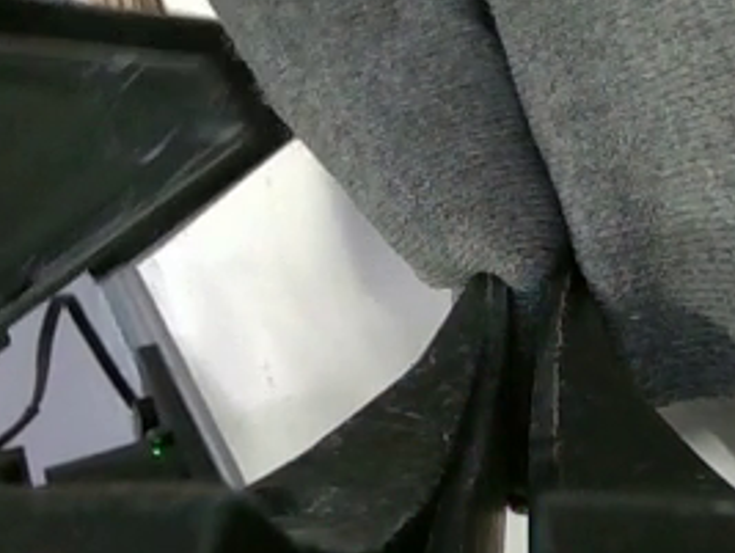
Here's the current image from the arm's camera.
Could you estimate how far point x=441, y=304 is from the camera (millimetres)? Answer in JSON. -> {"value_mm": 220}
I'm trying to tell which is farther from the camera, point x=331, y=210 or point x=273, y=213. Answer in JSON. -> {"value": "point x=273, y=213"}
Point x=697, y=226 is how far from the camera (millimetres)? Answer in JSON. -> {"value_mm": 119}
How far away from the viewer does point x=199, y=444 sit (millimetres)? Answer in JSON. -> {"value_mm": 546}
Depth of point x=535, y=237 from the viewer (millimetres)? Answer in JSON. -> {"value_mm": 140}
Depth estimate for point x=686, y=12, please. (Unit: millimetres) Answer in JSON. -> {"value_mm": 111}
